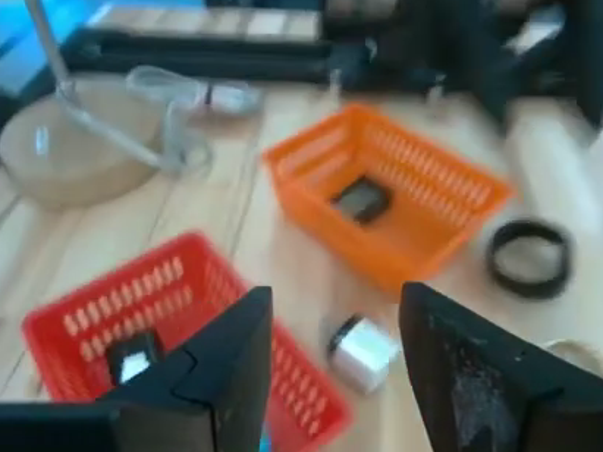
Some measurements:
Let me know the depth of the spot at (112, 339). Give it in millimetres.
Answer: That's 297 mm.
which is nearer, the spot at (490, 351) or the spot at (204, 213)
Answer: The closer one is the spot at (490, 351).
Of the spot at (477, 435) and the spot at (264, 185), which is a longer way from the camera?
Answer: That's the spot at (264, 185).
